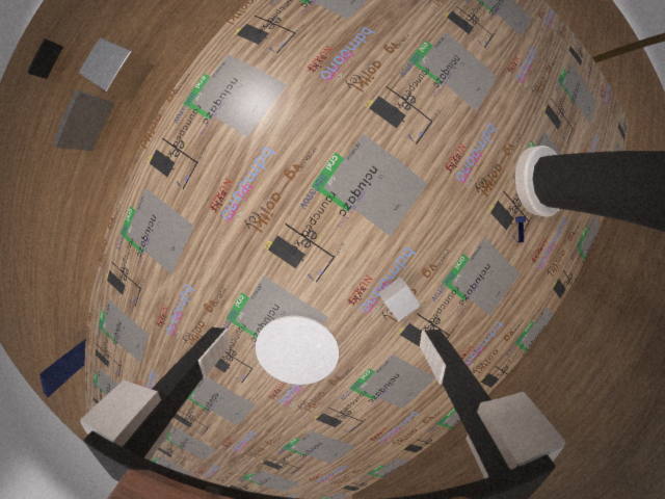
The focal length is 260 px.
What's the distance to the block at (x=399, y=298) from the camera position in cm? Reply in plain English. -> In this image, the depth of the block at (x=399, y=298) is roughly 24.9 cm.
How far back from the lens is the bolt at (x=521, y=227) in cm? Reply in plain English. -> The estimated depth of the bolt at (x=521, y=227) from the camera is 25.8 cm.
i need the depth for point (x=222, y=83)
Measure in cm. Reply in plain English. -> In this image, the depth of point (x=222, y=83) is roughly 22.4 cm.
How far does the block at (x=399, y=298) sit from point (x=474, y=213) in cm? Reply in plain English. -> The straight-line distance between point (x=474, y=213) and the block at (x=399, y=298) is 13.0 cm.
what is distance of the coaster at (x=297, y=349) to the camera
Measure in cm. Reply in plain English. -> The coaster at (x=297, y=349) lies at roughly 28.6 cm from the camera.
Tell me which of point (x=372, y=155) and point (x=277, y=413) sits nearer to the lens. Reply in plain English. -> Of point (x=372, y=155) and point (x=277, y=413), the camera is closer to point (x=372, y=155).
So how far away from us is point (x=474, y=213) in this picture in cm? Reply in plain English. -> From the viewpoint of this photo, point (x=474, y=213) is 26.1 cm away.
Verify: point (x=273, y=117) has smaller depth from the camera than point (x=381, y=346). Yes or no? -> yes
